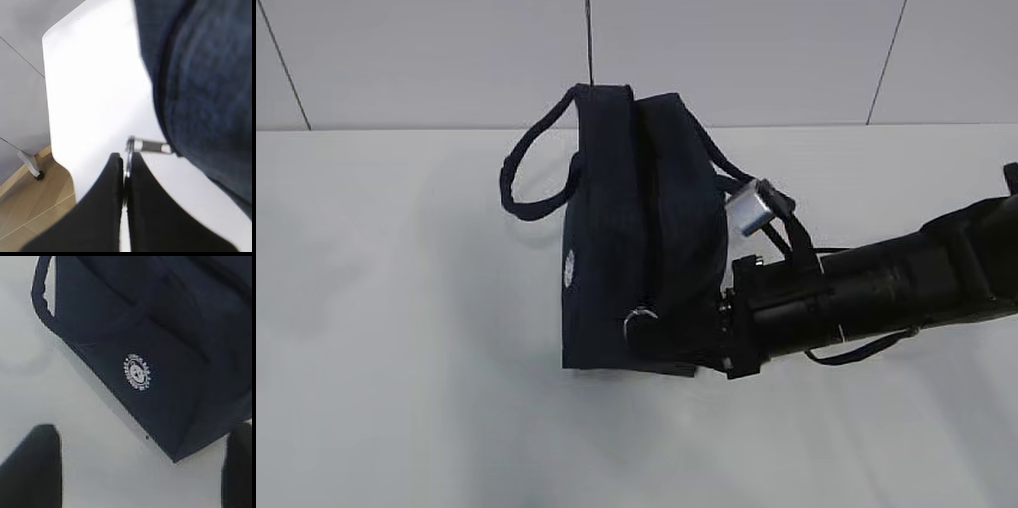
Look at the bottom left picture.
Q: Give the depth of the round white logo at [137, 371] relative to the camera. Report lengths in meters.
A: 0.477 m.
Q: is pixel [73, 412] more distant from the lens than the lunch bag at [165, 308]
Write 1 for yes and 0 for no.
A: 1
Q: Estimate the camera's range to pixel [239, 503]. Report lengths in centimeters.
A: 10.6 cm.
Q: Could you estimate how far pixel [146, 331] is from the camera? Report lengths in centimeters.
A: 43.8 cm.
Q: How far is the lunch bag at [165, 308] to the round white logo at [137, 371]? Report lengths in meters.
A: 0.085 m.
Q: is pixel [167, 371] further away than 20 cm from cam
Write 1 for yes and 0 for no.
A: 1
